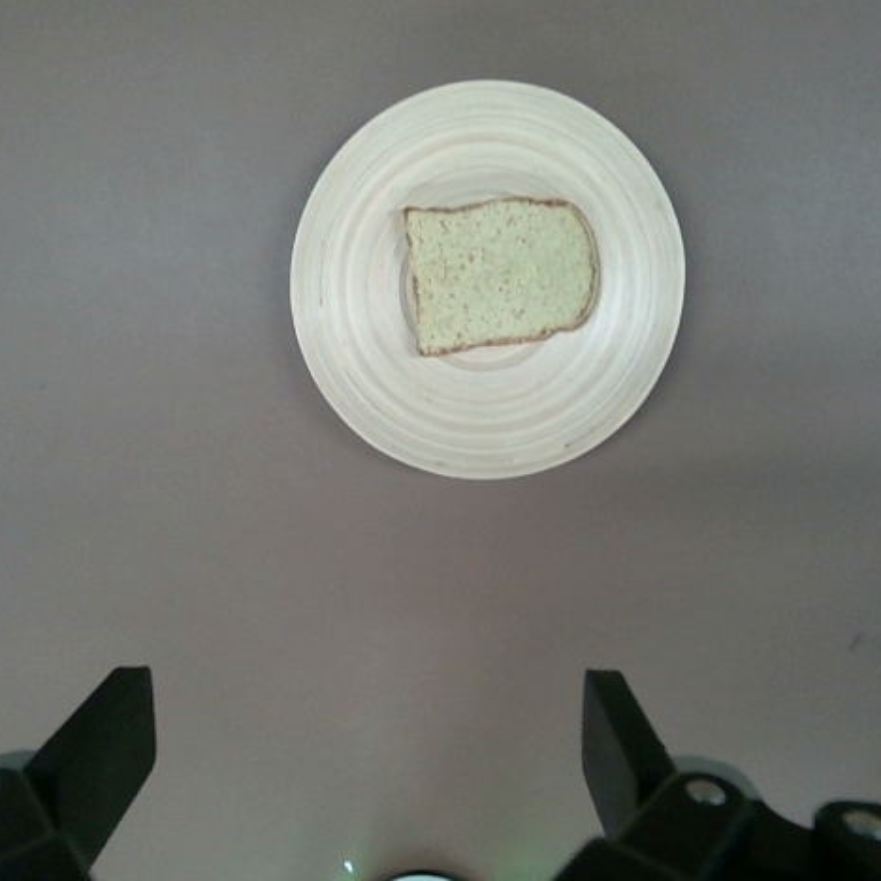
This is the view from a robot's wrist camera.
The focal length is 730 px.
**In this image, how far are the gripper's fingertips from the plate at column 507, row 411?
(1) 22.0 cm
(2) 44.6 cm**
2

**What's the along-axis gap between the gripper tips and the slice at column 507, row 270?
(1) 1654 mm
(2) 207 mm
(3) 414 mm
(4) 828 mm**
3

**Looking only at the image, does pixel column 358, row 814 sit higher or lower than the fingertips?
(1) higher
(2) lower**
2

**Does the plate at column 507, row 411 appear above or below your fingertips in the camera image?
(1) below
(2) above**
2

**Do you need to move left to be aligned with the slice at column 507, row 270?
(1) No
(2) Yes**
1

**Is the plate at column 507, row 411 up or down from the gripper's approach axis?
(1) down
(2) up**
2

